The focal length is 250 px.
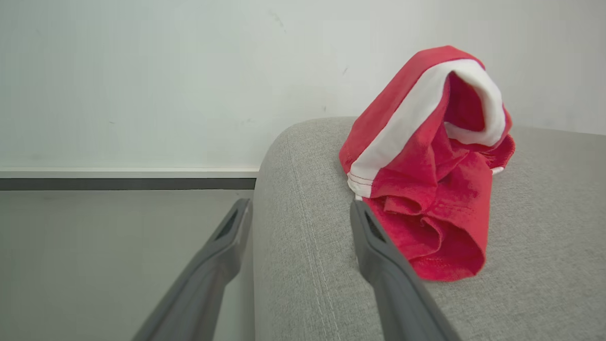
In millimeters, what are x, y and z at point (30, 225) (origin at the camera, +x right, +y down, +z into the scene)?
(-603, 120, 517)

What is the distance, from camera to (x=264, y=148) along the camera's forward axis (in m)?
0.654

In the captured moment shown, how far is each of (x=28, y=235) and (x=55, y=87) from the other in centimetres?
31.8

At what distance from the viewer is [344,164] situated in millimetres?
246

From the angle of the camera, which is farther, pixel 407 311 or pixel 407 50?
pixel 407 50

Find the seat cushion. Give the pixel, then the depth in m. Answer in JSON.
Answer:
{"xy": [539, 273], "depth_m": 0.161}

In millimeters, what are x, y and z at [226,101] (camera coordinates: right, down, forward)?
(-172, -153, 568)

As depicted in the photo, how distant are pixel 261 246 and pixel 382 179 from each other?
149 millimetres

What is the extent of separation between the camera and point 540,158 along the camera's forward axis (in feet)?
0.933

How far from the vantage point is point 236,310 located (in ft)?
1.476

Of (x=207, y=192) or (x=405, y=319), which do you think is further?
(x=207, y=192)

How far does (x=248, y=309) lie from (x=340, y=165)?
1.180 feet

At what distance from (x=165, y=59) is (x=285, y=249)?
474 mm

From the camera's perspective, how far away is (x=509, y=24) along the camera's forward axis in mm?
558

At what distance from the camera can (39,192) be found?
0.594m

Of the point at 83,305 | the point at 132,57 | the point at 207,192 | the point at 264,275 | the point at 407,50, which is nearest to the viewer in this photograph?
the point at 264,275

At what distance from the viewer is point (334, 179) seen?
0.251 metres

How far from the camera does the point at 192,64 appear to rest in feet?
1.689
